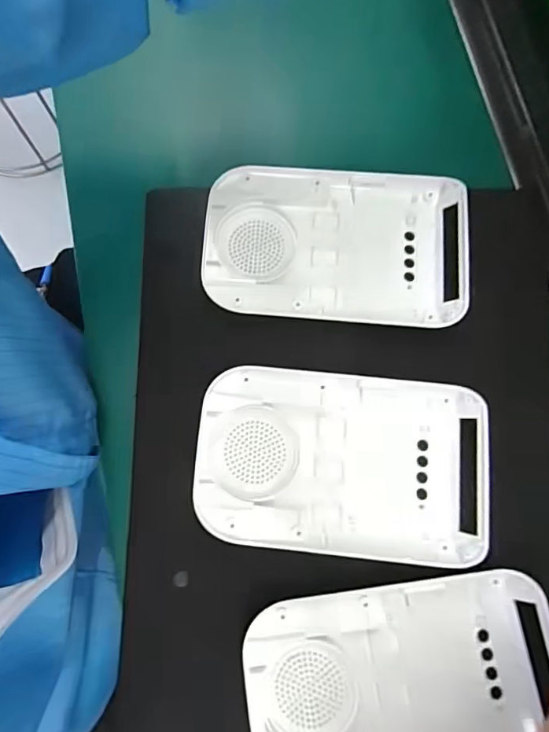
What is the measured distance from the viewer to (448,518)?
0.290m

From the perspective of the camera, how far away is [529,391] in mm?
355

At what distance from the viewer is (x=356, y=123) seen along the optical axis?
50.0 centimetres

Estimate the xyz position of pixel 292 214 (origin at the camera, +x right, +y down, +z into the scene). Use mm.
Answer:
(11, -99, 311)

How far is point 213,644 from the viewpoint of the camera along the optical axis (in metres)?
0.320

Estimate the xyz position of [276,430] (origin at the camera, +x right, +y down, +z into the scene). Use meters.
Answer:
(0.000, 0.037, 0.291)

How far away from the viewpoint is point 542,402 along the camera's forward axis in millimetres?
351

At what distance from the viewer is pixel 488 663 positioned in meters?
0.282

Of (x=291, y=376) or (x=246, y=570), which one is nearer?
(x=291, y=376)

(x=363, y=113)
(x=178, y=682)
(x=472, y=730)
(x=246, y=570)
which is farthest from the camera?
(x=363, y=113)

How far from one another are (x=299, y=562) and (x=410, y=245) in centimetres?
22.3

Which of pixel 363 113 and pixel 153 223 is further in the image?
pixel 363 113

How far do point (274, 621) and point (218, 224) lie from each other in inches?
8.92

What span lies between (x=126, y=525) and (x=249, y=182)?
0.251 m

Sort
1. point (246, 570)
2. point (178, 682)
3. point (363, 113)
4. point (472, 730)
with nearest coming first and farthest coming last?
1. point (472, 730)
2. point (178, 682)
3. point (246, 570)
4. point (363, 113)

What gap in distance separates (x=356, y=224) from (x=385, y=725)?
281 mm

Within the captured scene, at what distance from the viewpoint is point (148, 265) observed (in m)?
0.320

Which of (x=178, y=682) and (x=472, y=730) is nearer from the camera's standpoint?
(x=472, y=730)

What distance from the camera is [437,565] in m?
0.274

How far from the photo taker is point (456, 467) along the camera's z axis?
0.967 ft

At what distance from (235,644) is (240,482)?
4.51 inches

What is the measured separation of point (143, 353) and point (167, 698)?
0.214m

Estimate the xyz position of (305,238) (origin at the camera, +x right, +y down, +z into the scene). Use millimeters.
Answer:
(19, -83, 310)
